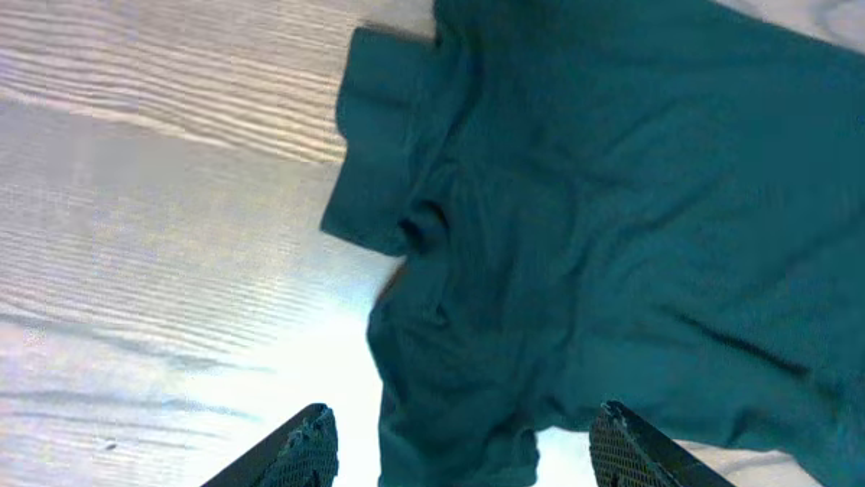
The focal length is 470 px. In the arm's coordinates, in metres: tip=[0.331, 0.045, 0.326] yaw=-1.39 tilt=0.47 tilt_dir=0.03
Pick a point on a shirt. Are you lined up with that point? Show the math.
Shirt: pixel (621, 217)
Spot straight below the gripper: (435, 301)
Offset right in the image ≈ 0.173 m
Offset up in the image ≈ 0.078 m
Image right, in the arm's axes = (cos(yaw), sin(yaw)) = (cos(-1.39), sin(-1.39)) = (0.180, -0.984)
Image up, in the arm's axes = (-sin(yaw), cos(yaw)) = (0.984, 0.180)
Move = offset right × image right + offset up × image up = 0.173 × (0.180, -0.984) + 0.078 × (0.984, 0.180) = (0.108, -0.156) m
Goal = tip + move = (0.331, 0.045) + (0.108, -0.156) = (0.439, -0.111) m
Distance to move = √(0.108² + (-0.156)²) = 0.190 m
Lined up (within 0.02 m)? 0.190 ≥ 0.02, so no
